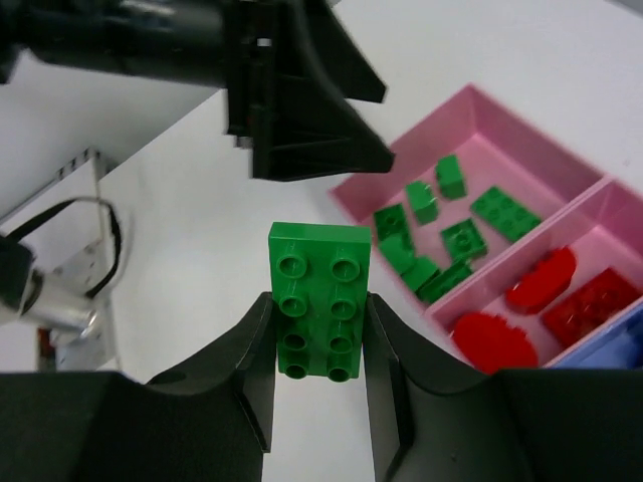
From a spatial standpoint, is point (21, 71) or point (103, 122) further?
point (103, 122)

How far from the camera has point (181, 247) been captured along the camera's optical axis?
1.703 ft

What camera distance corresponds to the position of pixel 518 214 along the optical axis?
0.35 meters

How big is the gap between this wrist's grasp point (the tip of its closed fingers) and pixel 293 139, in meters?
0.11

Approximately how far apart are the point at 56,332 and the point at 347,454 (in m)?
0.42

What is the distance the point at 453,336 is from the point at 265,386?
9.13 inches

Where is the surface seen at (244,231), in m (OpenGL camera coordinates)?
(-0.104, 0.018, -0.487)

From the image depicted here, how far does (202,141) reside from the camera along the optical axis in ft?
1.97

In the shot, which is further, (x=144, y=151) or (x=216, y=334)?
(x=144, y=151)

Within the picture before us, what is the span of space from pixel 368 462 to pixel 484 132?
0.33m

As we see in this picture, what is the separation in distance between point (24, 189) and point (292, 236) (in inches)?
33.58

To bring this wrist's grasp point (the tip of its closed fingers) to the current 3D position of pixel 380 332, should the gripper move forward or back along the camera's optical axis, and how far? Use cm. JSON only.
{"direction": "back", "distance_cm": 4.5}

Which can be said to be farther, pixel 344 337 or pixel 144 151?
pixel 144 151

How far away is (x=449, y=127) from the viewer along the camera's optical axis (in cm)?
38.5

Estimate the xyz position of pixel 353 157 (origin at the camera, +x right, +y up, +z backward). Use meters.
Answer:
(0.014, 0.053, -0.235)

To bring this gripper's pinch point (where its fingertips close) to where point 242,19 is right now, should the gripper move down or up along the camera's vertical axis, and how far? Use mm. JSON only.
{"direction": "up", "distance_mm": 127}

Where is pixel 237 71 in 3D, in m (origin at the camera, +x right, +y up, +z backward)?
(-0.047, 0.089, -0.201)

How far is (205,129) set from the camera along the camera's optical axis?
0.61 meters

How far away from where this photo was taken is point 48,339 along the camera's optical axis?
52.8 cm

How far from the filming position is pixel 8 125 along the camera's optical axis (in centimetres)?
65.4

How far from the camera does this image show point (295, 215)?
0.47 m

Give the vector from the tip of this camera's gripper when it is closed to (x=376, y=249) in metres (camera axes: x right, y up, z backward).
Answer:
(0.042, 0.019, -0.177)

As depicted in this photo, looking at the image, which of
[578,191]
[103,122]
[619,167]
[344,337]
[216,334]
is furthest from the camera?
[103,122]

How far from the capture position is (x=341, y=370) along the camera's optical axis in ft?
0.48

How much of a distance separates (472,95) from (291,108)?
0.23 meters

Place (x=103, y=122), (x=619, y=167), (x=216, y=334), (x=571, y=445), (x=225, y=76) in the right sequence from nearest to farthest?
(x=571, y=445), (x=225, y=76), (x=619, y=167), (x=216, y=334), (x=103, y=122)

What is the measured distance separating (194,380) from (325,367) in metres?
0.08
